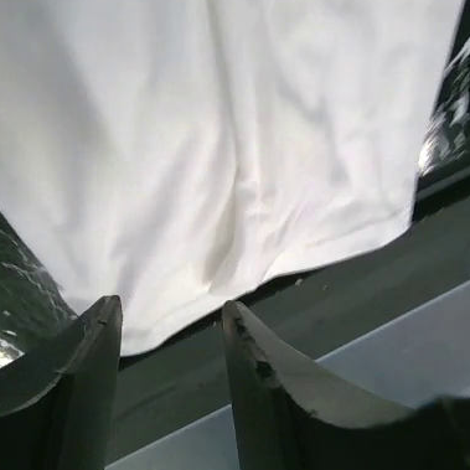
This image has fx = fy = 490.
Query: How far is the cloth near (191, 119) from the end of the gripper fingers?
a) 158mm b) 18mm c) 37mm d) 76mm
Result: d) 76mm
